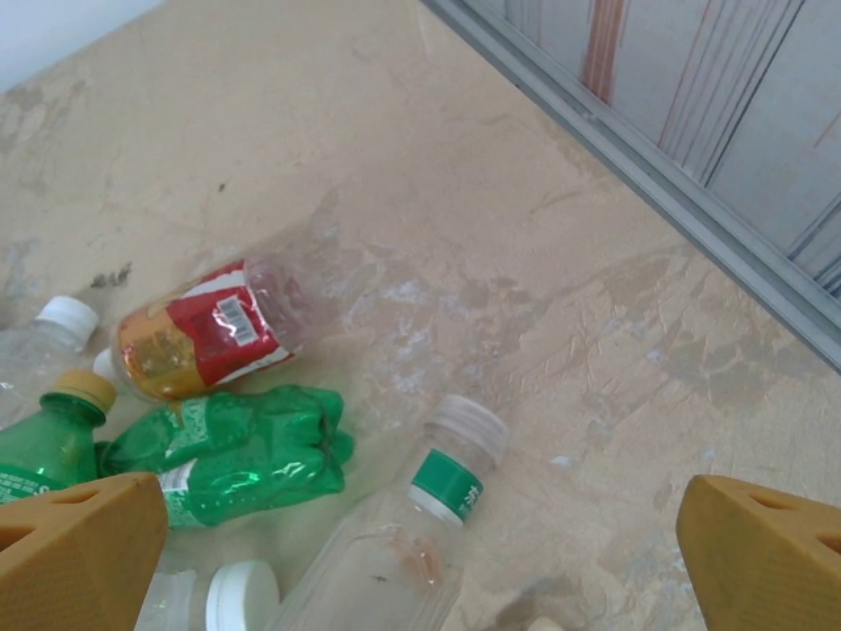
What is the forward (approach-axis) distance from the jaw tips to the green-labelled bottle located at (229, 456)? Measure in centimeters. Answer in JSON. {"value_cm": 12.0}
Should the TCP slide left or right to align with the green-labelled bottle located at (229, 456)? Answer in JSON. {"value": "left"}
